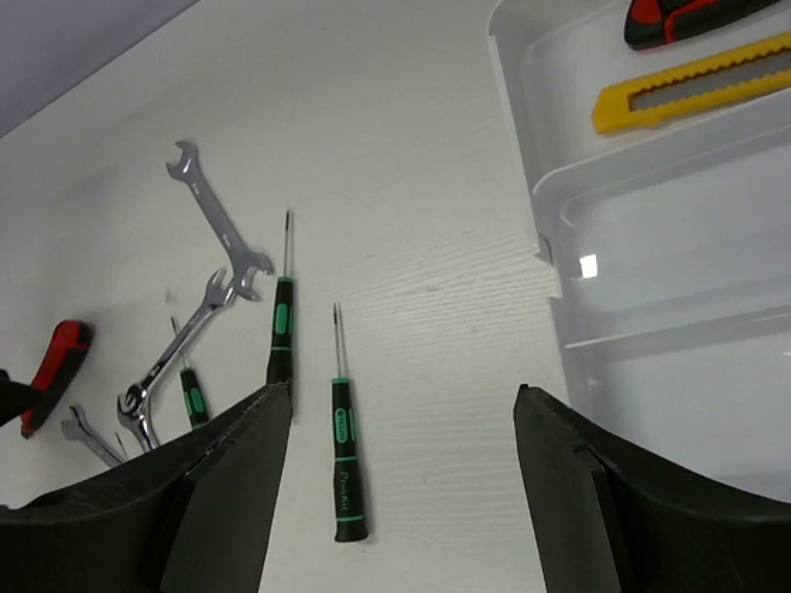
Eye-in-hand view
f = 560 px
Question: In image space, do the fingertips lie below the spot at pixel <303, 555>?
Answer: no

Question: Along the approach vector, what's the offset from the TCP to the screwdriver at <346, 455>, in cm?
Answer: 7.7

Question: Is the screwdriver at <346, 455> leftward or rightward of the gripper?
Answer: left

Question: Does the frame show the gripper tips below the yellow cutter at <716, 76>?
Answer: yes

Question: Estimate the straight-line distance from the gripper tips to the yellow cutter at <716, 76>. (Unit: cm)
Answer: 22.3

